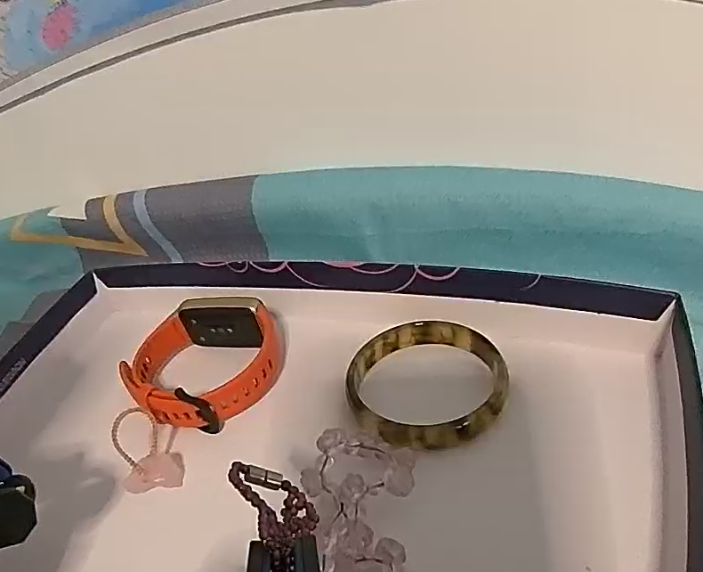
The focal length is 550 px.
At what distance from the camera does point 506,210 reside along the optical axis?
0.860ft

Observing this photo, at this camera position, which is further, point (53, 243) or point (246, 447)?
point (53, 243)

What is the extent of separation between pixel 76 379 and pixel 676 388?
0.27 metres

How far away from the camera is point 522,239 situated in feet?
0.86

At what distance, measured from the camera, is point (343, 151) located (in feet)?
0.98

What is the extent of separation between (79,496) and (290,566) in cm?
12.9

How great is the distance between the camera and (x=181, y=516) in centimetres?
17.3

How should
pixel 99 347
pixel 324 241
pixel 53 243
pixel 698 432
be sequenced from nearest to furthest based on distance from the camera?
pixel 698 432
pixel 99 347
pixel 324 241
pixel 53 243

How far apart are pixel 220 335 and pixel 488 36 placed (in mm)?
192

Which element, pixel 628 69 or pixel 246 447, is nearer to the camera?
pixel 246 447

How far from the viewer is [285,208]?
30.4cm

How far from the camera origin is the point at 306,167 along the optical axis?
31.0cm

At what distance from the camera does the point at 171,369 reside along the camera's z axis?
0.796 feet

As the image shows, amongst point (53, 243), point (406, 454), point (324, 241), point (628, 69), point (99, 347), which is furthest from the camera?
point (53, 243)

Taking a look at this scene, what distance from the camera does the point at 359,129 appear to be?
0.29m

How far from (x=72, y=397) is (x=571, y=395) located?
0.23m

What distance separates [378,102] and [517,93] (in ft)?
0.23

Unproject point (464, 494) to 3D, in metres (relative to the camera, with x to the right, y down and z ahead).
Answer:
(0.038, 0.065, 0.164)

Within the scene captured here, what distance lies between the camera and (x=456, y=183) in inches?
10.71

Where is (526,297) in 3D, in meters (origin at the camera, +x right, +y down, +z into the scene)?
(0.069, 0.002, 0.210)

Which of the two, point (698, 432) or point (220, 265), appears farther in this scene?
point (220, 265)

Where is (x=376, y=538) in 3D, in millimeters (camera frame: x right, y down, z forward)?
(9, 75, 152)

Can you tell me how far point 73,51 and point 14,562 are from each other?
1.013 ft
